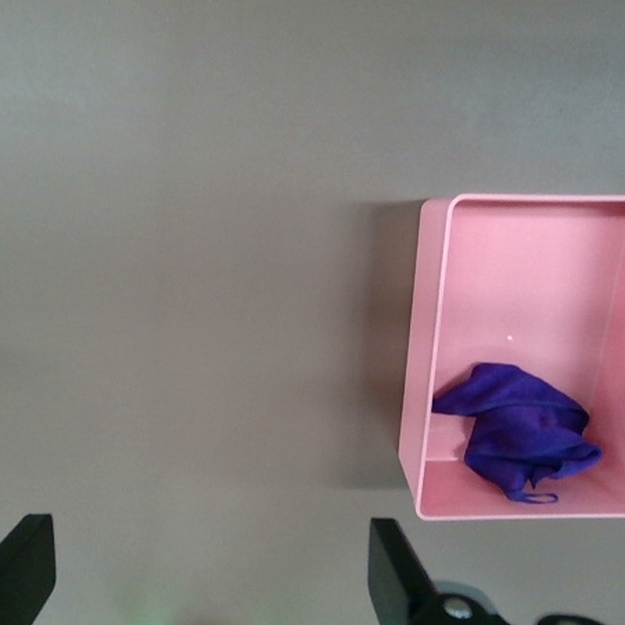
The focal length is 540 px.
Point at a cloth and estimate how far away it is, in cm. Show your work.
Pixel: (524, 439)
Edge pixels: (469, 379), (565, 477)
Size in pixels = sqrt((565 - 469)**2 + (477 - 379)**2) = 137 px
Actual size ~ 14.2 cm
Depth = focal length * actual size / size in pixels = 540 * 14.2 / 137 = 56.0 cm
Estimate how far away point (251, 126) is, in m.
0.522
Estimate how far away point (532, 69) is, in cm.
51.5
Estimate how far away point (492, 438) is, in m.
0.600
